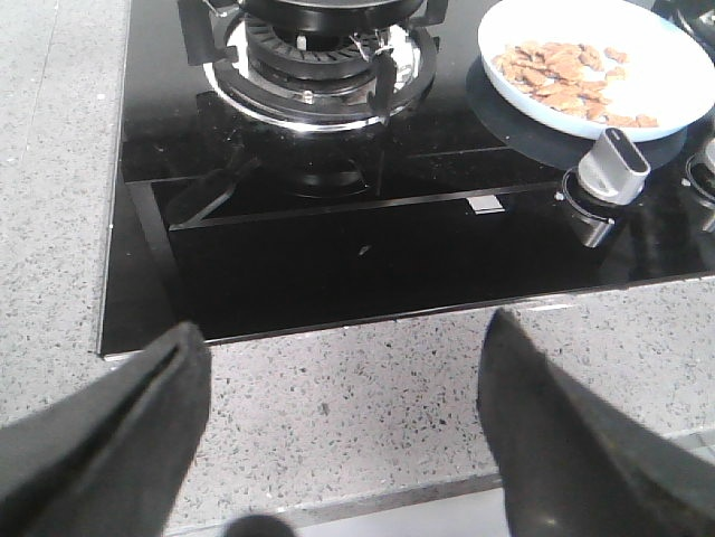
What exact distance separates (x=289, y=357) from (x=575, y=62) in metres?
0.346

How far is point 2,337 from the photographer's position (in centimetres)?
28.4

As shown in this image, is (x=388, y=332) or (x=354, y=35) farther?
(x=354, y=35)

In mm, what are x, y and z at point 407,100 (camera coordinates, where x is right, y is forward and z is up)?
(36, 407, 106)

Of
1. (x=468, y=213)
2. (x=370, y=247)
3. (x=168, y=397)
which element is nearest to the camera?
(x=168, y=397)

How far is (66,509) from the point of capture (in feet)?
0.211

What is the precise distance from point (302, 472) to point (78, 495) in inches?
7.92

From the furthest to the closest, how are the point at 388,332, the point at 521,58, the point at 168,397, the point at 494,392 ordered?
the point at 521,58, the point at 388,332, the point at 494,392, the point at 168,397

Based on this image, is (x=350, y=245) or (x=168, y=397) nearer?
(x=168, y=397)

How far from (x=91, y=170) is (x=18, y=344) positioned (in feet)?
0.410

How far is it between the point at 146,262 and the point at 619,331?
0.270m

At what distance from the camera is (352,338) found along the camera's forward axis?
0.972 feet

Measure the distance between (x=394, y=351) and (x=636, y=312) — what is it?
0.471 ft

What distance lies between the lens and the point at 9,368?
0.274 meters

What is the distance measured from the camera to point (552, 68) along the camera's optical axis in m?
0.444

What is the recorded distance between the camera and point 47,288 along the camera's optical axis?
0.304m

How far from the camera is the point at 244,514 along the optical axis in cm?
24.1

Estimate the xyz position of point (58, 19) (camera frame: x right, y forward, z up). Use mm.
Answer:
(-251, 462, 187)

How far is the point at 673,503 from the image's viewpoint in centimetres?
6.2

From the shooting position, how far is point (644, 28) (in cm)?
47.4

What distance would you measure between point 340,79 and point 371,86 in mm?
25

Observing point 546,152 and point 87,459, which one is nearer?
point 87,459

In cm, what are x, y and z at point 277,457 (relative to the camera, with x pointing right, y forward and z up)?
(-3.8, 25.6, -9.9)
